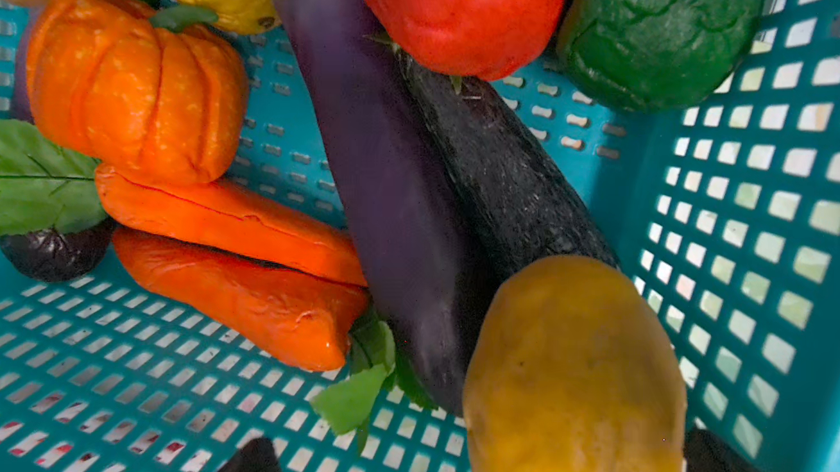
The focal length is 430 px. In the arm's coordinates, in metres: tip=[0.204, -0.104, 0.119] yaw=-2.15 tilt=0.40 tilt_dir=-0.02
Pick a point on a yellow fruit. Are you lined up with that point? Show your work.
Yellow fruit: pixel (574, 381)
Going straight down, the gripper lands at: (477, 434)
Offset right in the image ~ 0.022 m
Offset up in the image ~ 0.014 m
Image right, in the arm's axes = (cos(yaw), sin(yaw)) = (cos(-2.15), sin(-2.15)) = (-0.547, -0.837)
Image up, in the arm's axes = (-sin(yaw), cos(yaw)) = (0.837, -0.547)
Move = offset right * image right + offset up * image up = 0.022 * (-0.547, -0.837) + 0.014 * (0.837, -0.547) = (0.000, -0.026) m
Target = tip + move = (0.204, -0.104) + (0.000, -0.026) = (0.204, -0.130) m
Length of the move = sqrt(0.000**2 + (-0.026)**2) = 0.026 m
Lined up (within 0.02 m)? 0.026 >= 0.02, so no
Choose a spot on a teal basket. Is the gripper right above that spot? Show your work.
Teal basket: pixel (805, 211)
Going straight down, the gripper lands at: (477, 434)
Offset right in the image ~ 0.076 m
Offset up in the image ~ 0.048 m
Image right, in the arm's axes = (cos(yaw), sin(yaw)) = (cos(-2.15), sin(-2.15)) = (-0.547, -0.837)
Image up, in the arm's axes = (-sin(yaw), cos(yaw)) = (0.837, -0.547)
Move = offset right * image right + offset up * image up = 0.076 * (-0.547, -0.837) + 0.048 * (0.837, -0.547) = (-0.001, -0.090) m
Target = tip + move = (0.204, -0.104) + (-0.001, -0.090) = (0.203, -0.194) m
Length of the move = sqrt((-0.001)**2 + (-0.090)**2) = 0.090 m
Lined up (within 0.02 m)? 0.090 >= 0.02, so no
